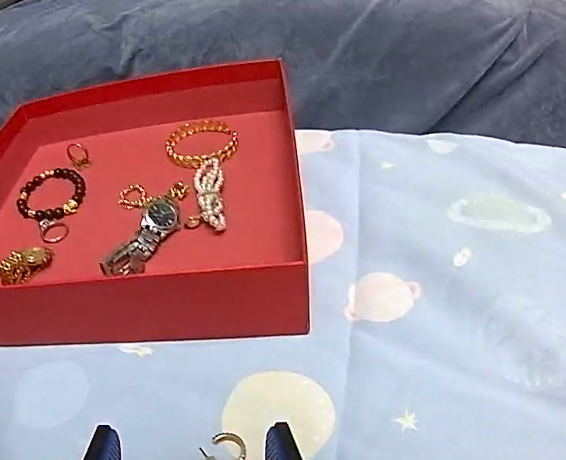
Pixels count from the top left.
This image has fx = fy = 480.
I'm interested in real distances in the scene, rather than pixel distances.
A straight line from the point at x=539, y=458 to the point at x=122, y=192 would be 31.0cm long.
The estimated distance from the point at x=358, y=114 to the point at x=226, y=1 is 29.0cm.
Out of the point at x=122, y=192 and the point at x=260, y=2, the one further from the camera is the point at x=260, y=2.
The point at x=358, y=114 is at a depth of 78.1cm.
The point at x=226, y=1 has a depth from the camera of 75.8cm.
